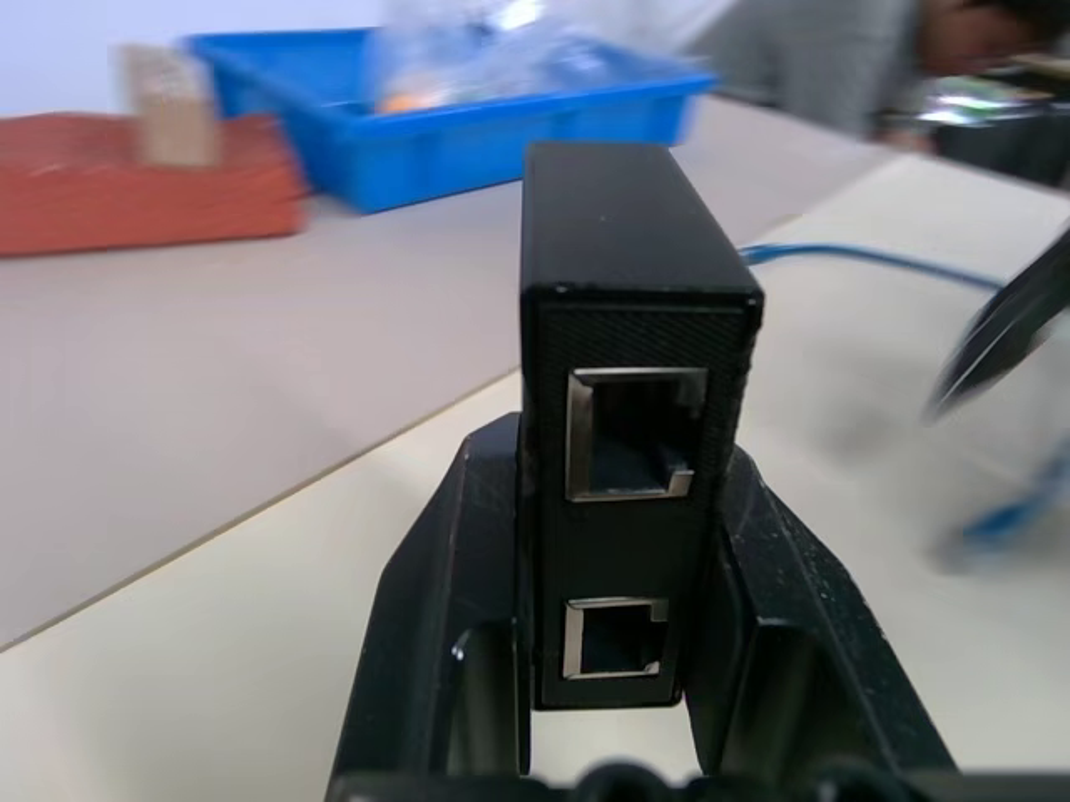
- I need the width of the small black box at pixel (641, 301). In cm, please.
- Approx. 2.0cm.
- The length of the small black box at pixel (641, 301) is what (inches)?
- Approx. 2.7in.
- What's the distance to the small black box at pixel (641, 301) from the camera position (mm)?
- Approx. 57mm.
